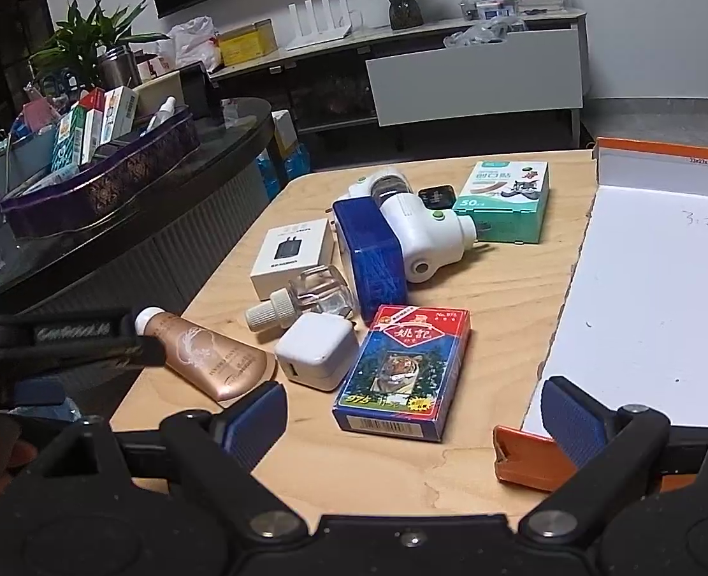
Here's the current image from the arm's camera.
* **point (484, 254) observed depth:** 37 centimetres.
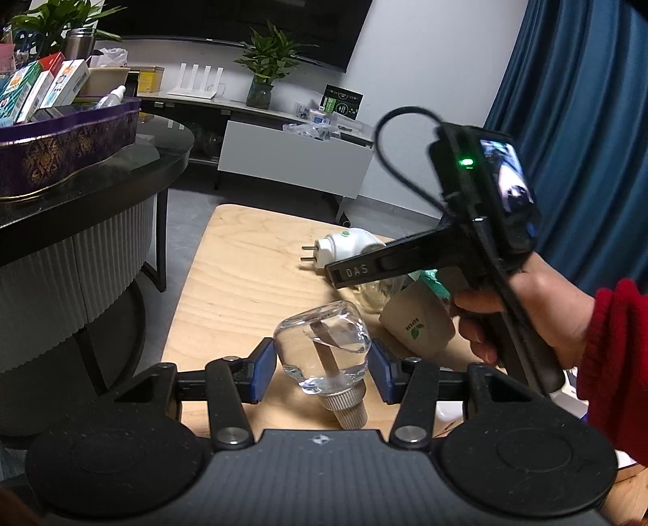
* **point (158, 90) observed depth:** 116 centimetres.
